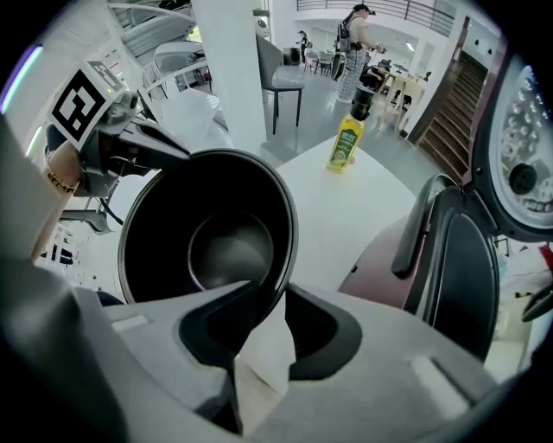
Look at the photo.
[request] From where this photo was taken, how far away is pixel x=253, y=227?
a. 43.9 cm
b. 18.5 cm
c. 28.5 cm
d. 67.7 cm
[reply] b
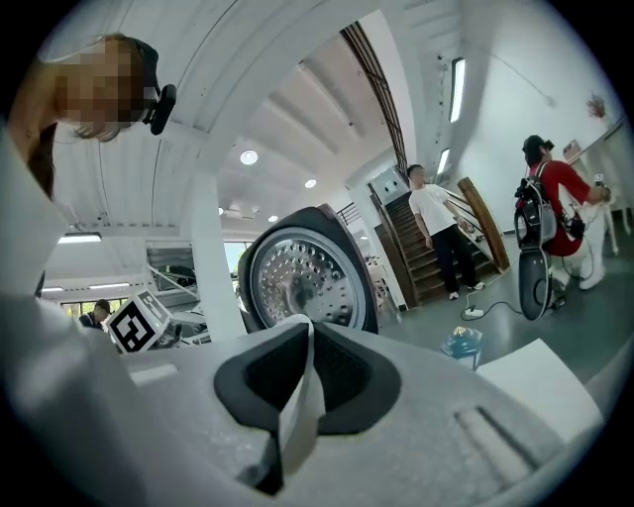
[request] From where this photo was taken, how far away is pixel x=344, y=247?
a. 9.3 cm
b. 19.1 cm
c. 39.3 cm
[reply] b
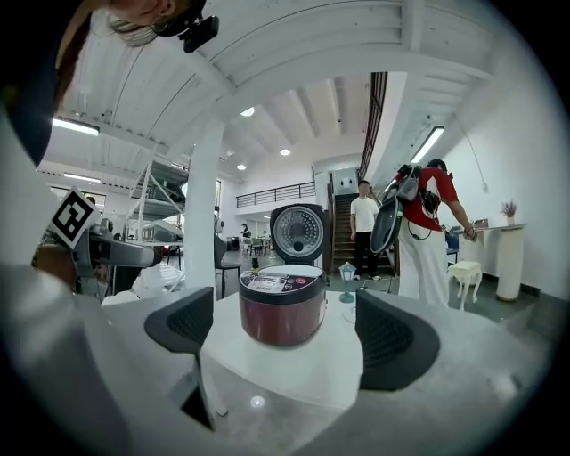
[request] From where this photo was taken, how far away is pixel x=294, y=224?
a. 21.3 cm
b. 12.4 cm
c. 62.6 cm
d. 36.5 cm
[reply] c
